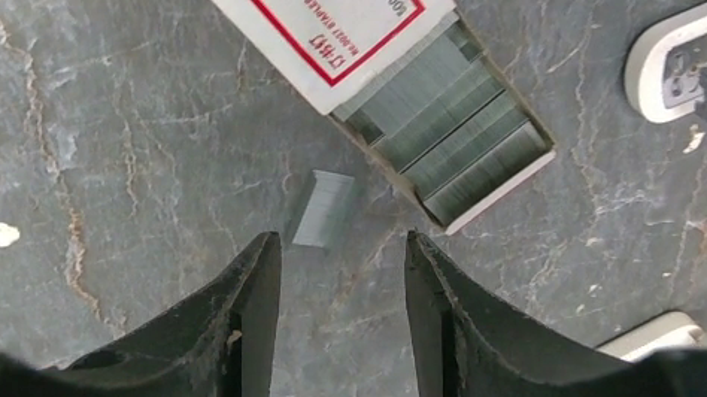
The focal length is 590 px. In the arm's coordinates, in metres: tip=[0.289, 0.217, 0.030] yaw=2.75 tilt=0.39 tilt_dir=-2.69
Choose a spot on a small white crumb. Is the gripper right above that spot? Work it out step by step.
Small white crumb: at (5, 233)
Going straight down, the gripper lands at: (323, 204)
Gap right in the picture ≈ -0.081 m
Gap up in the picture ≈ 0.007 m (measured in the arm's xy plane; from this camera angle, the point appears below the landing spot)
Picture right, in the arm's axes = (cos(yaw), sin(yaw)) = (cos(2.75), sin(2.75)) = (-0.924, 0.382)
Picture up, in the arm's axes = (-sin(yaw), cos(yaw)) = (-0.382, -0.924)
Move = gap right * picture right + gap up * picture up = -0.081 * (-0.924, 0.382) + 0.007 * (-0.382, -0.924) = (0.072, -0.037) m
Goal = tip + move = (0.289, 0.217) + (0.072, -0.037) = (0.361, 0.180) m
Distance to move = sqrt(0.072^2 + (-0.037)^2) = 0.081 m
Lined up (within 0.02 m)? 0.081 >= 0.02, so no
